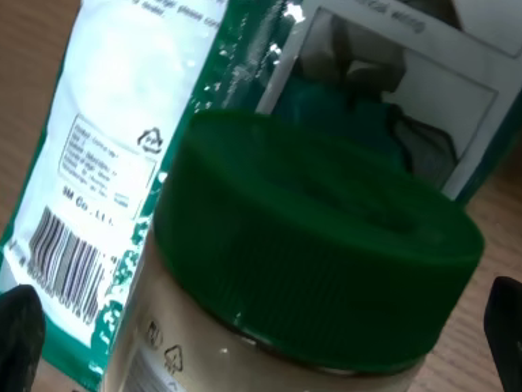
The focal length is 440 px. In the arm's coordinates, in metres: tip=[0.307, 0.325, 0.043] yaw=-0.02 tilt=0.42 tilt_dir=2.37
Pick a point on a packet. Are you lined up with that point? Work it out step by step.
Packet: pixel (137, 123)
Spot straight below the gripper: (254, 323)
Offset right in the image ≈ -0.053 m
Offset up in the image ≈ 0.040 m
Image right, in the arm's axes = (cos(yaw), sin(yaw)) = (cos(-0.02), sin(-0.02)) = (1.000, -0.020)
Image up, in the arm's axes = (-sin(yaw), cos(yaw)) = (0.020, 1.000)
Move = offset right × image right + offset up × image up = -0.053 × (1.000, -0.020) + 0.040 × (0.020, 1.000) = (-0.052, 0.041) m
New position = tip + move = (0.307, 0.325) + (-0.052, 0.041) = (0.255, 0.366) m
Length of the move = √((-0.052)² + 0.041²) = 0.066 m
Lined up (within 0.02 m)? 0.066 ≥ 0.02, so no
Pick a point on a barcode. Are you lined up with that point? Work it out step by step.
Barcode: pixel (70, 257)
Spot straight below the gripper: (254, 323)
Offset right in the image ≈ -0.083 m
Offset up in the image ≈ -0.009 m, after correcting for the viewing angle (in raw pixels, the point is above the landing spot)
Image right, in the arm's axes = (cos(yaw), sin(yaw)) = (cos(-0.02), sin(-0.02)) = (1.000, -0.020)
Image up, in the arm's axes = (-sin(yaw), cos(yaw)) = (0.020, 1.000)
Move = offset right × image right + offset up × image up = -0.083 × (1.000, -0.020) + (-0.009) × (0.020, 1.000) = (-0.083, -0.007) m
New position = tip + move = (0.307, 0.325) + (-0.083, -0.007) = (0.224, 0.318) m
Length of the move = √((-0.083)² + (-0.007)²) = 0.083 m
Lined up (within 0.02 m)? 0.083 ≥ 0.02, so no
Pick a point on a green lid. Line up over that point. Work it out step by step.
Green lid: pixel (316, 238)
Spot straight below the gripper: (254, 323)
Offset right in the image ≈ 0.016 m
Offset up in the image ≈ 0.027 m
Image right, in the arm's axes = (cos(yaw), sin(yaw)) = (cos(-0.02), sin(-0.02)) = (1.000, -0.020)
Image up, in the arm's axes = (-sin(yaw), cos(yaw)) = (0.020, 1.000)
Move = offset right × image right + offset up × image up = 0.016 × (1.000, -0.020) + 0.027 × (0.020, 1.000) = (0.017, 0.027) m
New position = tip + move = (0.307, 0.325) + (0.017, 0.027) = (0.324, 0.352) m
Length of the move = √(0.017² + 0.027²) = 0.032 m
Lined up before the move (within 0.02 m)? 0.032 ≥ 0.02, so no
